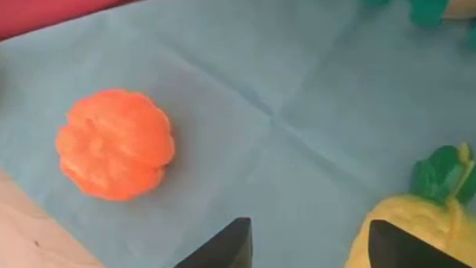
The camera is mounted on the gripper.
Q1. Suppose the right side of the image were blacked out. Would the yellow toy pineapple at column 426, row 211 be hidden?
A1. yes

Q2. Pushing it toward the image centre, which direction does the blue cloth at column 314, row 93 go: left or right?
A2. left

